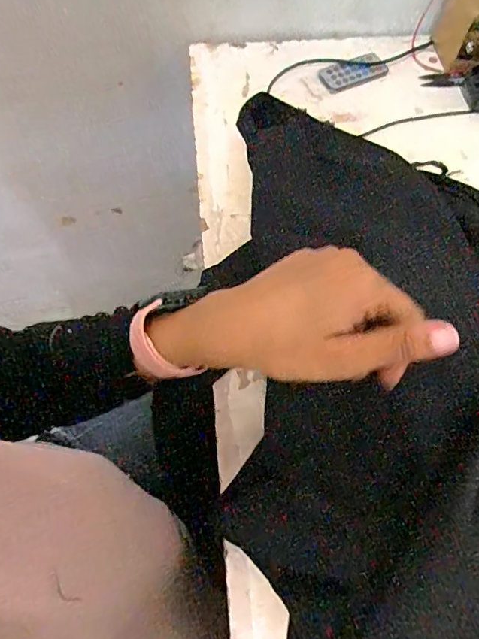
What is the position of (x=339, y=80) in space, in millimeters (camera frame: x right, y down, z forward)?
(121, -284, 528)

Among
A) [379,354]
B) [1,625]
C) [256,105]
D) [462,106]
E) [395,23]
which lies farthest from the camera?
[395,23]

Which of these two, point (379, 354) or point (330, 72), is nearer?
point (379, 354)

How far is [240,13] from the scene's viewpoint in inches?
20.35

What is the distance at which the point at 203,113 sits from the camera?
20.86 inches

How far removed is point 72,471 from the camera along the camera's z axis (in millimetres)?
216

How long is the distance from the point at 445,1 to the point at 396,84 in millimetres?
114

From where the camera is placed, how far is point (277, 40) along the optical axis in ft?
1.88

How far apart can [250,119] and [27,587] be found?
1.359 feet

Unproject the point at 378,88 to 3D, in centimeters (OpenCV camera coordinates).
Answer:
(16.6, -27.3, 52.0)

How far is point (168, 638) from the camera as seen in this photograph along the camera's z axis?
0.26 m

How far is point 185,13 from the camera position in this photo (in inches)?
19.39

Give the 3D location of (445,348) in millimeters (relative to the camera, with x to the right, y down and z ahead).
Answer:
(105, 14, 223)

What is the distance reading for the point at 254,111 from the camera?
1.488ft

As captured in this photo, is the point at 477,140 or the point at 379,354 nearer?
the point at 379,354

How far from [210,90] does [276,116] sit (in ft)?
0.41

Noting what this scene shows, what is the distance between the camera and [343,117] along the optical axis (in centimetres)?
50.7

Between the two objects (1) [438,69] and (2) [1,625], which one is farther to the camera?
(1) [438,69]

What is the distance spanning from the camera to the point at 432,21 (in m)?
0.53

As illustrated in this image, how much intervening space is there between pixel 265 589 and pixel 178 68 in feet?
1.68

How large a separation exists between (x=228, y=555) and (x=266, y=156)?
353 mm

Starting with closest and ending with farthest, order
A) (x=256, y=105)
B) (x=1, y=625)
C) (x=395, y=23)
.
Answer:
(x=1, y=625) < (x=256, y=105) < (x=395, y=23)

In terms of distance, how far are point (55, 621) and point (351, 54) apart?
60.5cm
